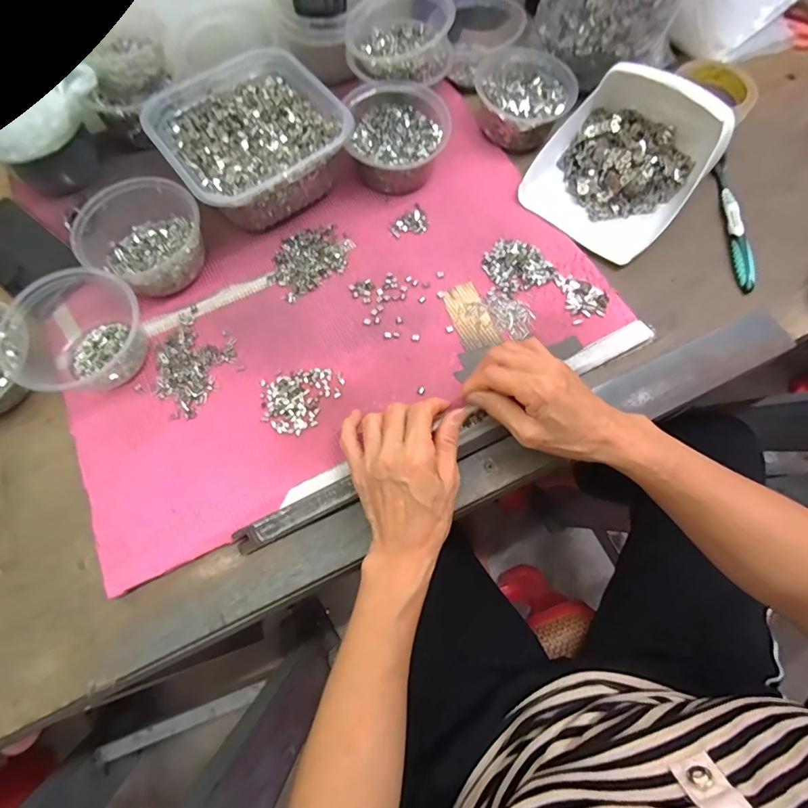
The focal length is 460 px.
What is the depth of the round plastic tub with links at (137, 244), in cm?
45.4
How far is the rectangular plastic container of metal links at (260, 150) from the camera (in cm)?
48.6
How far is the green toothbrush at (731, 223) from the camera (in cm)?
49.2
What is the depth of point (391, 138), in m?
0.466
